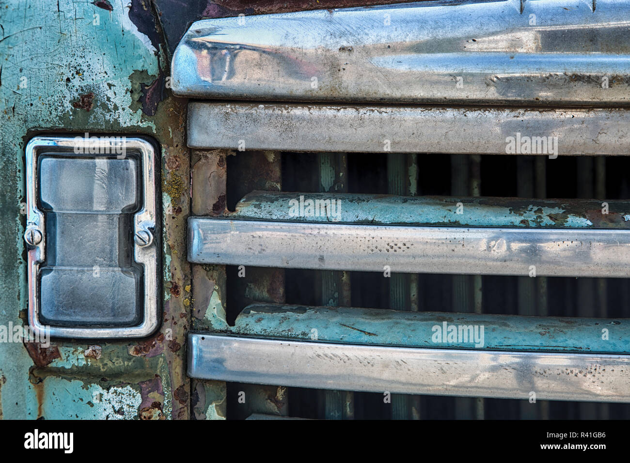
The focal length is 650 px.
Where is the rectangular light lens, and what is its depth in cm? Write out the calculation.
Pixel: (90, 238)
Opposite edges: (85, 139), (98, 335)
Size in pixels = √((98 − 85)² + (335 − 139)²) = 196 px
Actual size ≈ 11.2 cm
Depth = focal length × actual size ÷ size in pixels = 650 × 11.2 ÷ 196 = 37.1 cm
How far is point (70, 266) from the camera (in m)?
0.37
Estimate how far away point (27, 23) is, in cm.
36.5
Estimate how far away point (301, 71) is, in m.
0.35
